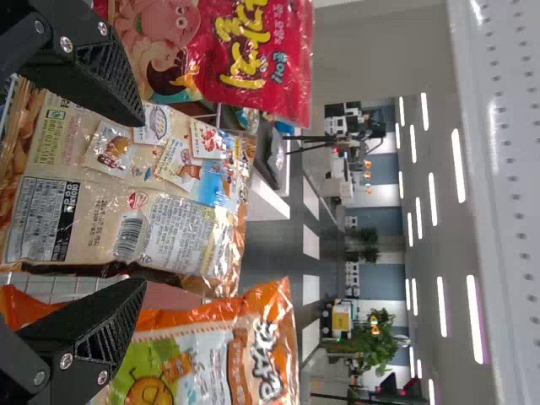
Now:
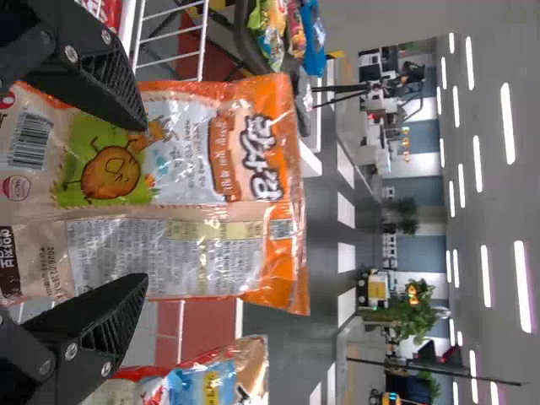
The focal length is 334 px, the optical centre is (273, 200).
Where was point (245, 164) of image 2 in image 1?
[255, 373]
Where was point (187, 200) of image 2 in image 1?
out of view
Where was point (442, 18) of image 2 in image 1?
[400, 82]
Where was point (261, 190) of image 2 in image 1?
[267, 393]
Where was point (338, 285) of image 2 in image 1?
[303, 317]
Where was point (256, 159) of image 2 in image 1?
[263, 364]
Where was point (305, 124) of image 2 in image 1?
[276, 180]
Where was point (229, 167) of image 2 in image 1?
[242, 382]
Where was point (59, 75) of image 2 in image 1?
on the gripper
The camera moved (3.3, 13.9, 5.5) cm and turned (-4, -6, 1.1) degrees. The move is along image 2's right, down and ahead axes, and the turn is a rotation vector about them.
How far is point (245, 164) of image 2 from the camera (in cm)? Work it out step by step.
In image 1: (255, 373)
Lens distortion: small
With the camera's turn undone = (255, 373) rotated by (4, 6, -1.1) degrees = (293, 344)
Shift in y = 344 − 164 = 180 px
Pixels from centre = 344 − 200 = 144 px
Depth = (focal length × move down − pixels from centre × move ahead) ÷ shift = (334 × 13.9 − 144 × 5.5) ÷ 180 = (4642.6 − 792) ÷ 180 = 3850.6 ÷ 180 = 21.4 cm
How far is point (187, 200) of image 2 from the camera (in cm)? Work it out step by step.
In image 1: out of view, so can't triangulate
Depth ≈ 19.2 cm
